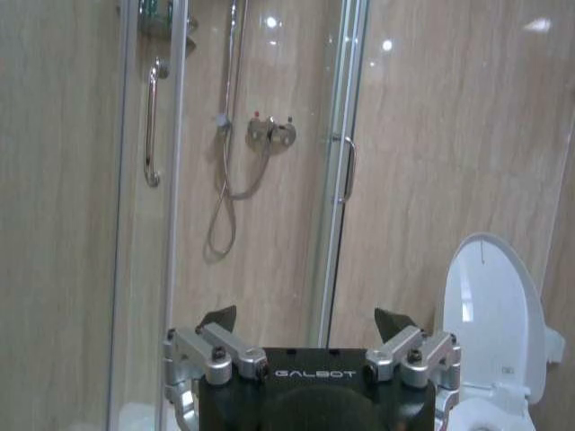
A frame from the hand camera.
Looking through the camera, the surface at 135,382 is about 1.3 meters away.
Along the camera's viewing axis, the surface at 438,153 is 1.3 meters out.
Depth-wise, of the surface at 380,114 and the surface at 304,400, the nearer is the surface at 304,400.
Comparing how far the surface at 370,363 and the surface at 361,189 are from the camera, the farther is the surface at 361,189.
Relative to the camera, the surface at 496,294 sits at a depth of 1.1 meters.
